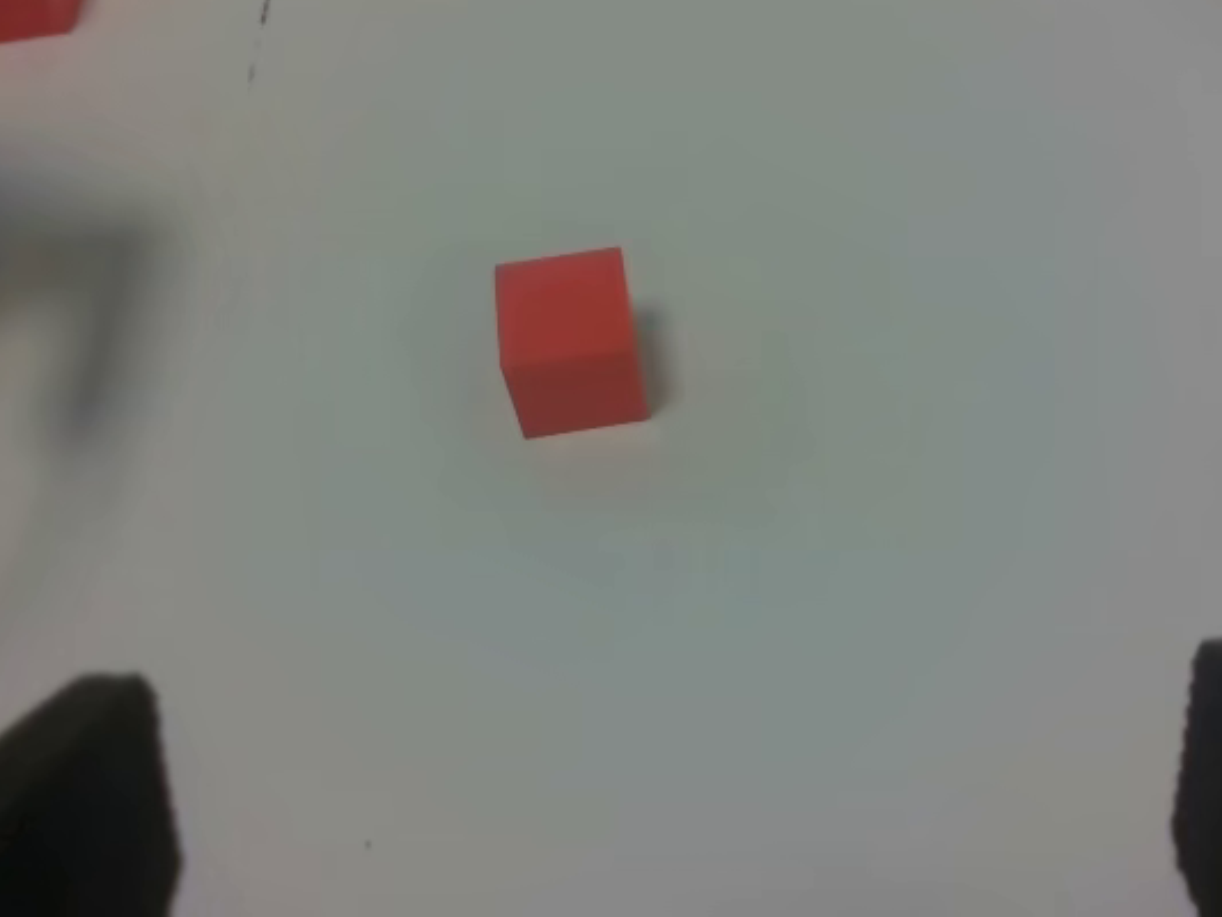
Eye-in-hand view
What distance is there between the white counter at column 982, row 161 and the matte red cube at column 572, row 340?
Approx. 16.8 centimetres.
Is the matte red cube at column 572, row 340 small enough across to fit a 2 centimetres opening?
No.
So how far away from us is the white counter at column 982, row 161 in this picture?
Approx. 46.8 centimetres.
